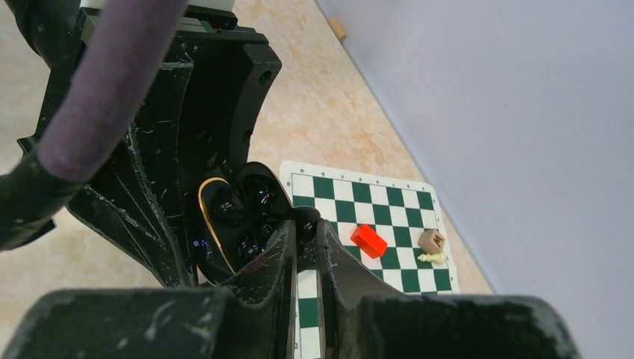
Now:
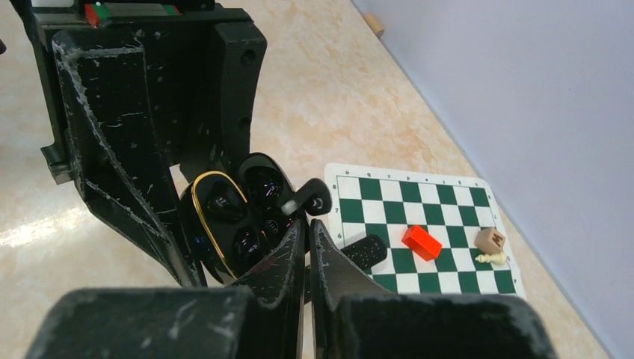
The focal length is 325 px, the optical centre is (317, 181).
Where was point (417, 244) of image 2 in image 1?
[365, 243]
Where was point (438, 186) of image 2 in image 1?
[388, 188]
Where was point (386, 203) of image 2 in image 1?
[337, 202]
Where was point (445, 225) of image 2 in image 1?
[392, 225]
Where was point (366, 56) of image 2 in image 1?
[328, 59]
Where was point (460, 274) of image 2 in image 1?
[402, 271]
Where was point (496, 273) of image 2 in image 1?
[436, 271]
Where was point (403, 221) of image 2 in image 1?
[353, 220]
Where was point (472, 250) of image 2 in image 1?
[415, 249]
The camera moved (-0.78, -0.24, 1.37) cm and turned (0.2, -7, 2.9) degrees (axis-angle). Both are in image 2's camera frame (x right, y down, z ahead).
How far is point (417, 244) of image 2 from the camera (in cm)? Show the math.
In image 1: (365, 243)
Lens distortion: small
With the camera's turn undone = (365, 243) rotated by (-0.2, 7, -2.9) degrees = (410, 242)
Shift in x = 410 - 417 = -7 px, too small to triangulate
Estimated depth ~ 46.9 cm
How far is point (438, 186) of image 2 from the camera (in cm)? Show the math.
In image 1: (388, 188)
Lens distortion: small
With the camera's turn undone = (388, 188) rotated by (-0.2, 7, -2.9) degrees = (431, 185)
Shift in x = 431 - 438 = -7 px, too small to triangulate
Estimated depth ~ 55.7 cm
